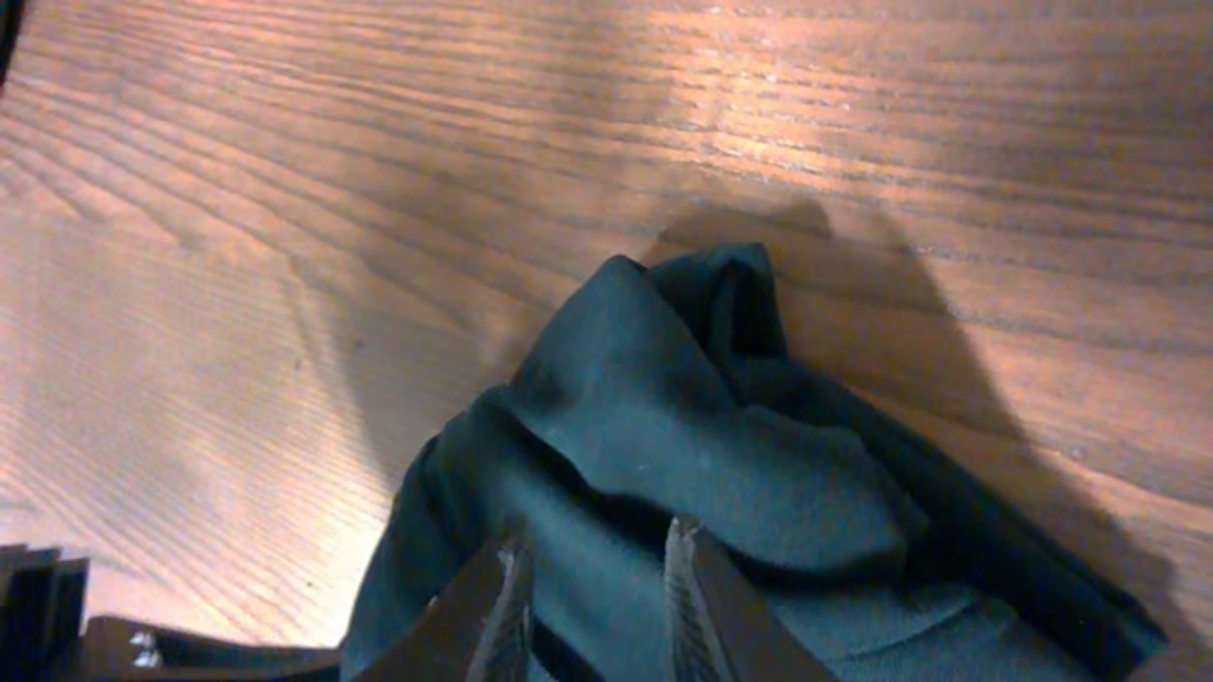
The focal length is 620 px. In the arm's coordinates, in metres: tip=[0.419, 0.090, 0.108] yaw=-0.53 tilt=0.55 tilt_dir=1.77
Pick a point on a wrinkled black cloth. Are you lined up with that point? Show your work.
Wrinkled black cloth: pixel (658, 417)
Spot straight below the gripper: (688, 481)
Error right in the image ≈ -0.009 m
Error up in the image ≈ 0.015 m
Image right, in the arm's axes = (cos(yaw), sin(yaw)) = (cos(-0.53), sin(-0.53)) = (0.863, -0.506)
Image up, in the arm's axes = (-sin(yaw), cos(yaw)) = (0.506, 0.863)
Move = error right × image right + error up × image up = -0.009 × (0.863, -0.506) + 0.015 × (0.506, 0.863) = (0.000, 0.017) m
New position = tip + move = (0.419, 0.090) + (0.000, 0.017) = (0.419, 0.107) m
Distance to move = √(0.000² + 0.017²) = 0.017 m
Lined up (within 0.02 m)? 0.017 < 0.02, so yes
